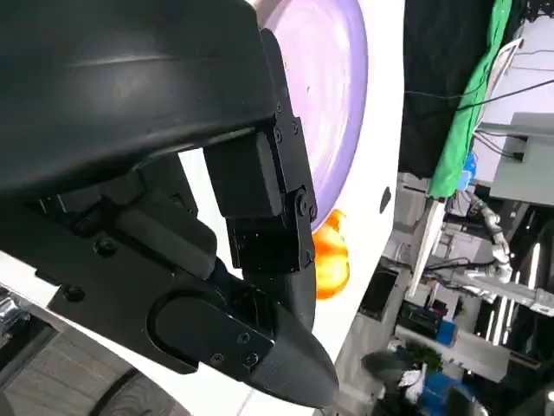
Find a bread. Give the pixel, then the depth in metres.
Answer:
(329, 261), 0.335 metres

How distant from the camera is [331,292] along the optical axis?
1.165 feet

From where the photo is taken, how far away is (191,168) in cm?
20.6

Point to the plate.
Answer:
(333,104)
